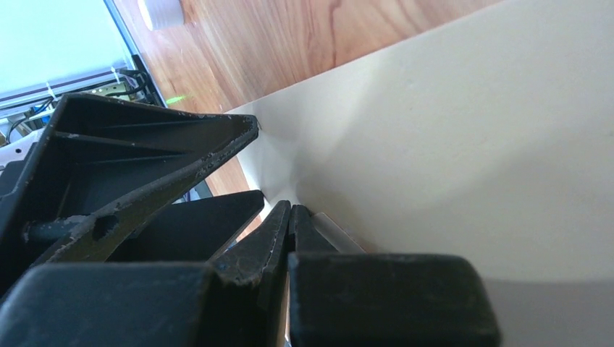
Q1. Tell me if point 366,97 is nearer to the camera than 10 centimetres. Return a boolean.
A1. True

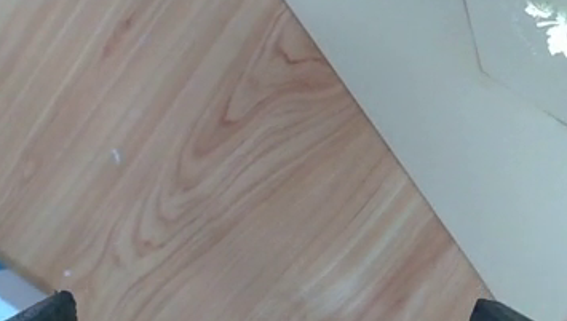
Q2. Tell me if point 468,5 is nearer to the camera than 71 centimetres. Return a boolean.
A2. True

